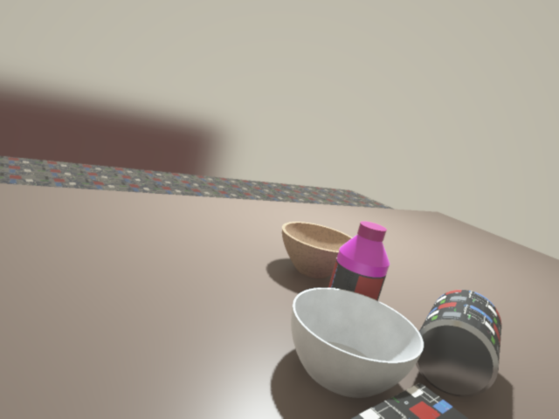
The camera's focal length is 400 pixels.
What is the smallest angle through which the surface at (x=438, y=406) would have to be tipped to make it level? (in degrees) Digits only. 0
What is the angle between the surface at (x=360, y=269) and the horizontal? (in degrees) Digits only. 90
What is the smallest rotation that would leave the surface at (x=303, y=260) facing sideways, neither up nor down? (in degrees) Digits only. 33
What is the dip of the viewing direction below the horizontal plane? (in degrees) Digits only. 14
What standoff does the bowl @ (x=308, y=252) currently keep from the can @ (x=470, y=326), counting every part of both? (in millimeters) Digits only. 121
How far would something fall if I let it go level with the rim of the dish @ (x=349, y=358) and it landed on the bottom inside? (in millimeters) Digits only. 51
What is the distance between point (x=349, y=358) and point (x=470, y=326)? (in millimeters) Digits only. 129
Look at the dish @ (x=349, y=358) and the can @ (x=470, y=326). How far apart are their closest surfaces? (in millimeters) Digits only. 8
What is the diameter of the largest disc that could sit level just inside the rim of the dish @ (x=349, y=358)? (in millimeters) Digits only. 118
